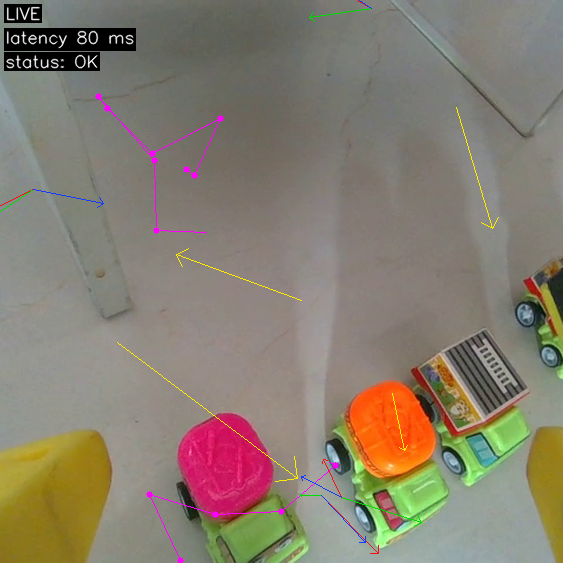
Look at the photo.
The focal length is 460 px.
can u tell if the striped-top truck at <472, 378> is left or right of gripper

Right.

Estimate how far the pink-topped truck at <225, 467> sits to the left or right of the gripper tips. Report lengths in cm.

2.7 cm left.

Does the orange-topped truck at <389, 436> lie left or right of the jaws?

Right.

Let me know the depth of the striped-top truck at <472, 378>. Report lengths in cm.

16.6 cm.

